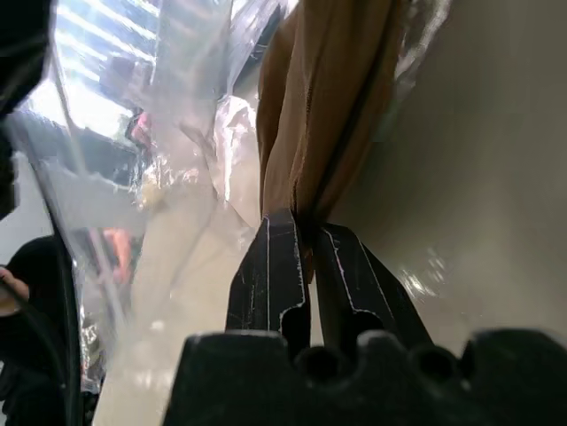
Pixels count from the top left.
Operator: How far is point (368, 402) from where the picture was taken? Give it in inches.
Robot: 1.9
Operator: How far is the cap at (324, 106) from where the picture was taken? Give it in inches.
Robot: 3.2
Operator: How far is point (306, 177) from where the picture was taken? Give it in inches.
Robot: 3.4
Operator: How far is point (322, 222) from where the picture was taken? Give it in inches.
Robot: 3.5
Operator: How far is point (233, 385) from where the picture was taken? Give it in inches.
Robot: 2.0
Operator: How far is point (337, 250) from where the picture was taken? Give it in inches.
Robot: 3.0
